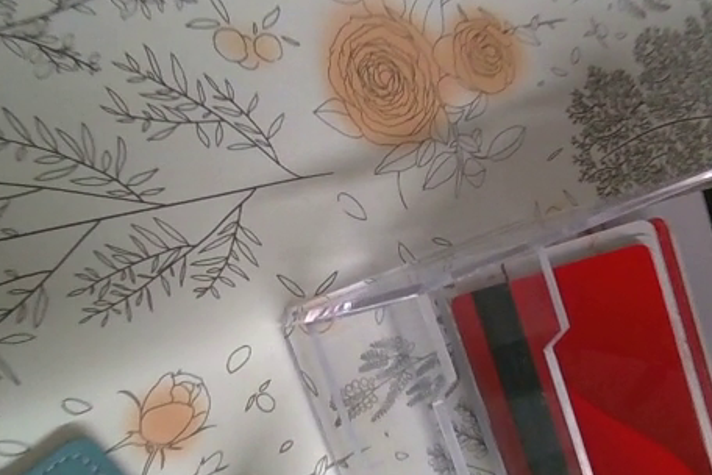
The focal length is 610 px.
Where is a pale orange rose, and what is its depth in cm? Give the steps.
Location: (384, 72)
Edges: (379, 16), (390, 144)
Size in the image = √((390 - 379)² + (144 - 16)²) = 128 px
Real size ≈ 4.0 cm
Depth = focal length · real size / size in the image = 610 · 4.0 / 128 = 19.1 cm
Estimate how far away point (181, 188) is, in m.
0.16
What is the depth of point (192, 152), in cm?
15.8
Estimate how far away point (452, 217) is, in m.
0.20
